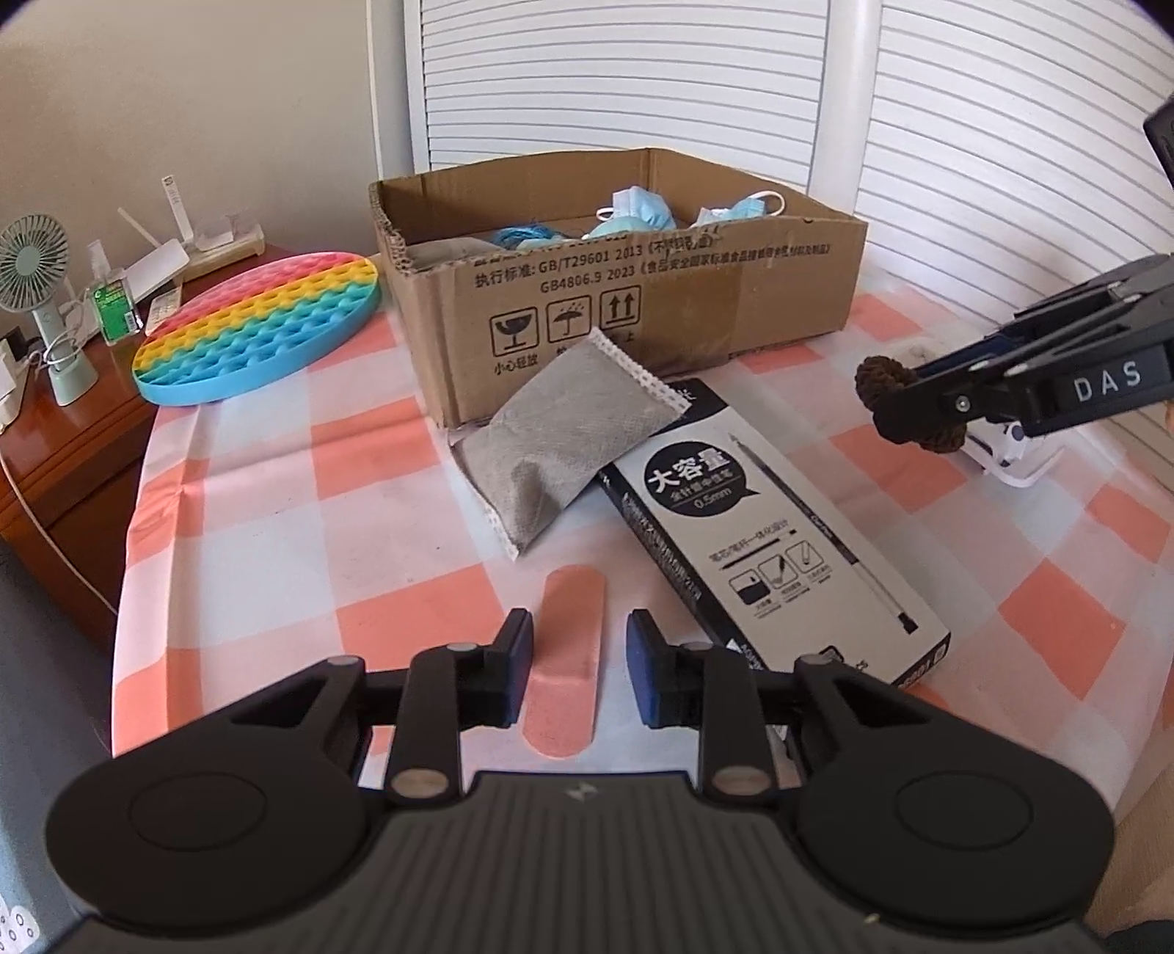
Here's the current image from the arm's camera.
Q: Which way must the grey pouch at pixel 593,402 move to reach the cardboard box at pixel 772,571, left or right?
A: right
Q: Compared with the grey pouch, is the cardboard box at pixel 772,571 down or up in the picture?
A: down
